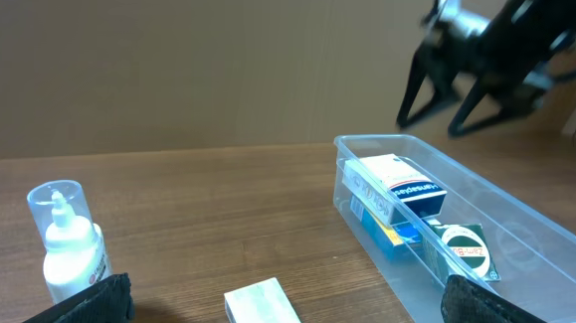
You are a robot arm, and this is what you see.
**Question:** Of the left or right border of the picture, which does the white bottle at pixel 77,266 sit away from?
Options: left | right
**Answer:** right

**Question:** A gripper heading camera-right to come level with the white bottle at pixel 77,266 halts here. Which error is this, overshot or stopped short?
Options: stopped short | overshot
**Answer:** overshot

